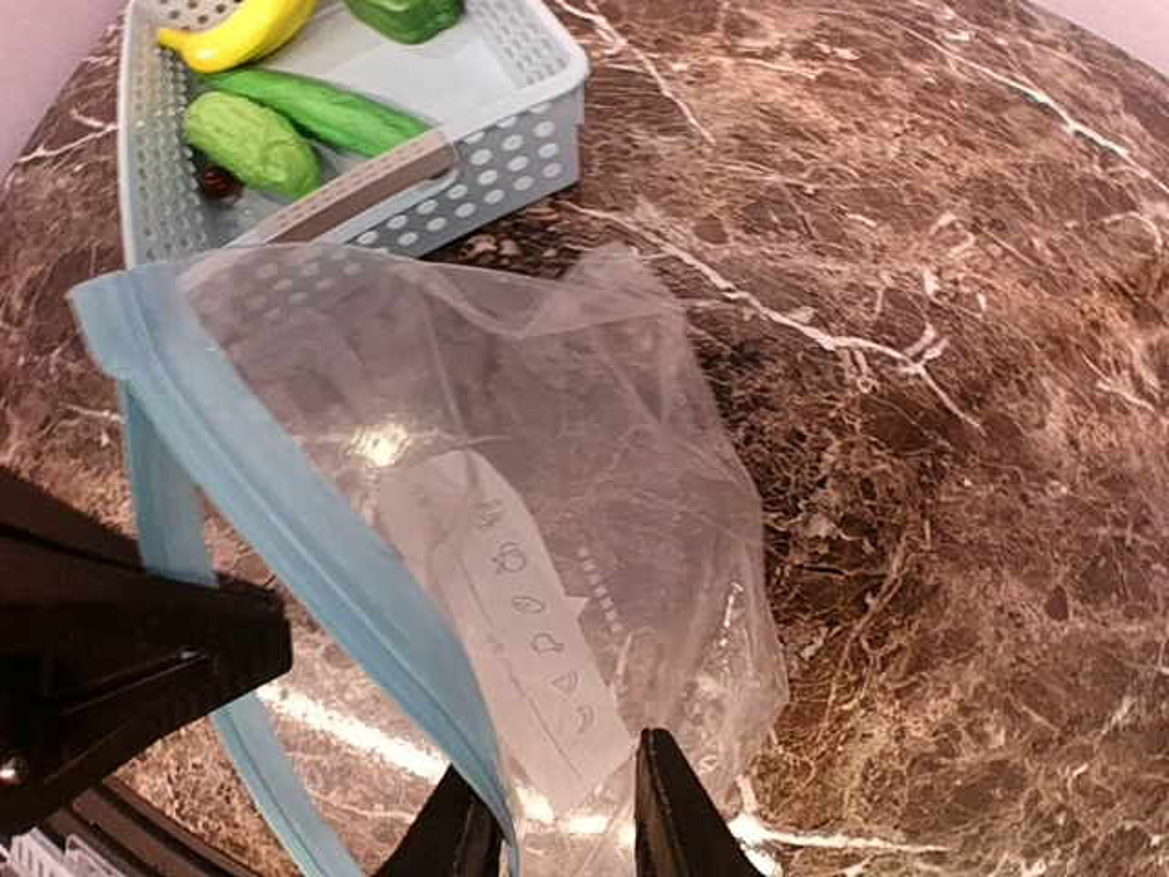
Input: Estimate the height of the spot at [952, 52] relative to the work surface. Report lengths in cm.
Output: 0.0
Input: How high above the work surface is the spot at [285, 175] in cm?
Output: 3.0
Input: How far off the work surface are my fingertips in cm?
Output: 15.4
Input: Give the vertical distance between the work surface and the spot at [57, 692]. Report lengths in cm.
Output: 17.9
